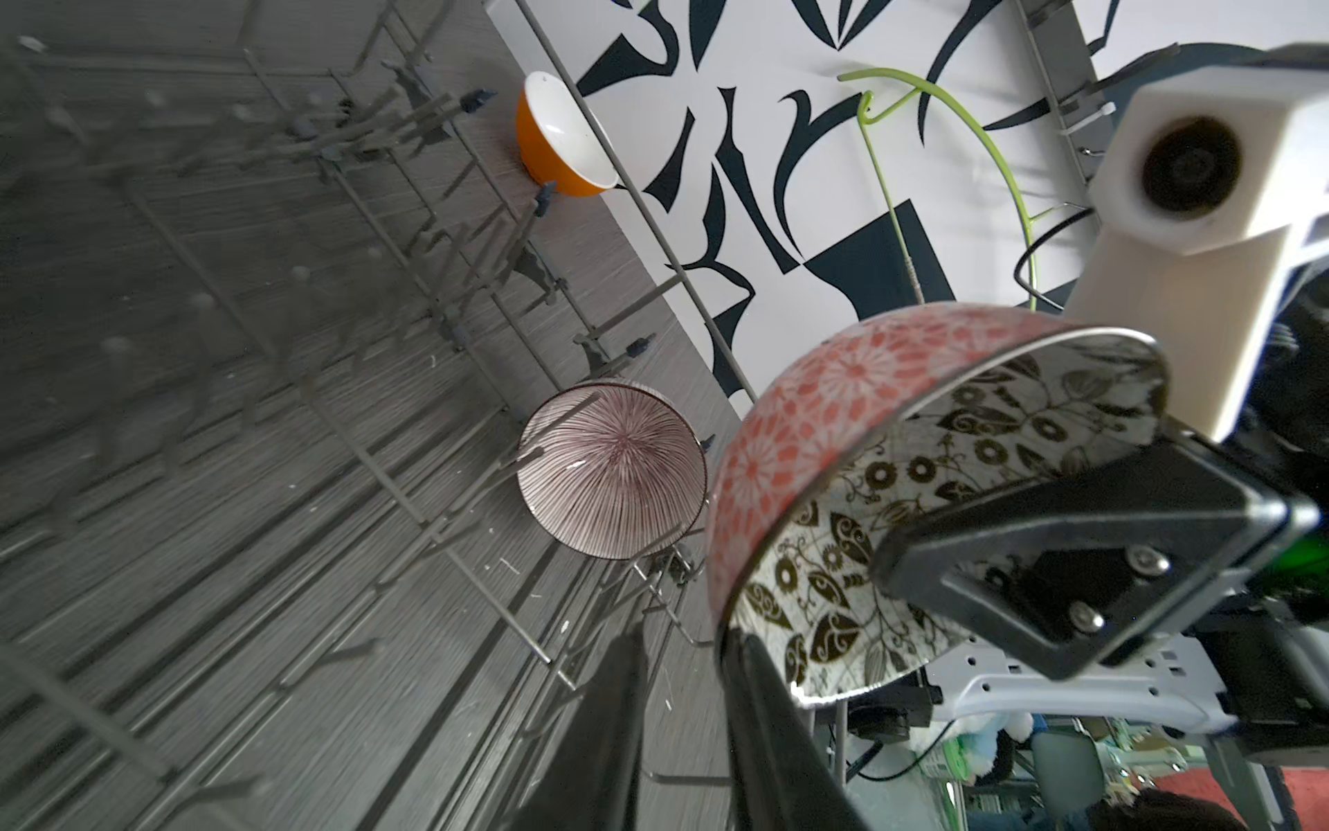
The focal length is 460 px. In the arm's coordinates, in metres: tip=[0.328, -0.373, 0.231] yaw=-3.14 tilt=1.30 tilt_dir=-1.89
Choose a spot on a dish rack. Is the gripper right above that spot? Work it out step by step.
Dish rack: pixel (260, 365)
Spot straight below the gripper: (318, 739)
Gap right in the picture ≈ -0.091 m
Gap up in the picture ≈ 0.140 m
Picture right, in the arm's axes = (cos(yaw), sin(yaw)) = (cos(-3.14), sin(-3.14)) = (-1.000, -0.002)
Picture up, in the arm's axes = (-sin(yaw), cos(yaw)) = (0.002, -1.000)
Move = gap right × picture right + gap up × picture up = -0.091 × (-1.000, -0.002) + 0.140 × (0.002, -1.000) = (0.091, -0.140) m
Goal = tip + move = (0.328, -0.373) + (0.091, -0.140) = (0.419, -0.513) m
Length of the move = √(0.091² + (-0.140)²) = 0.167 m
Lined up (within 0.02 m)? 0.167 ≥ 0.02, so no
